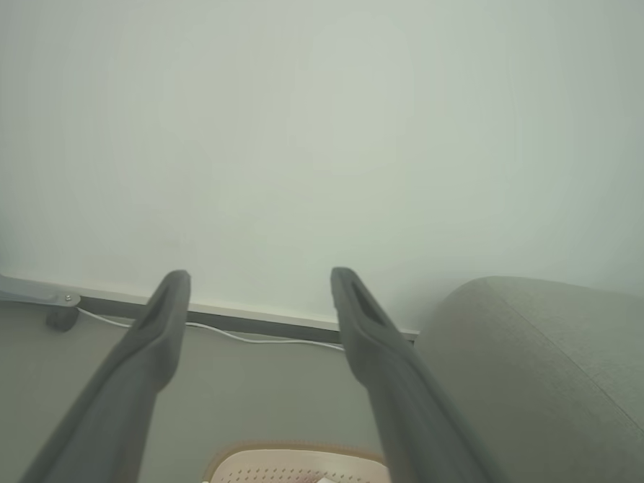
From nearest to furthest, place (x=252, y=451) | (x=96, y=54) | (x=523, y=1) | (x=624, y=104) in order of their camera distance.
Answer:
1. (x=252, y=451)
2. (x=96, y=54)
3. (x=523, y=1)
4. (x=624, y=104)

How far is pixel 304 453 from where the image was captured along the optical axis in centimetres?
48.5

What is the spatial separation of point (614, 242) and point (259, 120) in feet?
3.07

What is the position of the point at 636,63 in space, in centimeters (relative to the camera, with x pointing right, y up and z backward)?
(59.2, 33.5, -72.3)

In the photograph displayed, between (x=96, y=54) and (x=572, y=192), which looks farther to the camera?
(x=572, y=192)

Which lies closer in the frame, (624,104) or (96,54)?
(96,54)

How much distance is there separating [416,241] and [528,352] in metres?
0.33

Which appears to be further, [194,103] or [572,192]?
[572,192]

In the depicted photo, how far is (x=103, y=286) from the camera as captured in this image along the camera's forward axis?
74.1cm

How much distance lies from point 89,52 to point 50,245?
0.40 metres

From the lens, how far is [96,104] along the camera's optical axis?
56.7cm

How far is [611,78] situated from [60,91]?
39.86 inches

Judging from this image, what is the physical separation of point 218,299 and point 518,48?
2.563 feet

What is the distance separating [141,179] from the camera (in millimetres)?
648

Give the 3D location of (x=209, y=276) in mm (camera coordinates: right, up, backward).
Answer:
(-256, -79, -786)

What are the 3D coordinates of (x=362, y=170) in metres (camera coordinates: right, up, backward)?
(0.081, 0.145, -0.738)

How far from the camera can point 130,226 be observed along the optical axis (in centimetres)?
68.8

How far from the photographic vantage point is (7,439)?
1.532 feet

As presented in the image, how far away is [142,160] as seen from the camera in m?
0.63

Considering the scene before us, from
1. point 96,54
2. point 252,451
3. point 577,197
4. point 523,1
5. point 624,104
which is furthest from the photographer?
point 577,197

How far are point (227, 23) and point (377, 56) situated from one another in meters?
0.26

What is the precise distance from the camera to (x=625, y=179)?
871mm

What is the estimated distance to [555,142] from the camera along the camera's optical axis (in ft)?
2.59
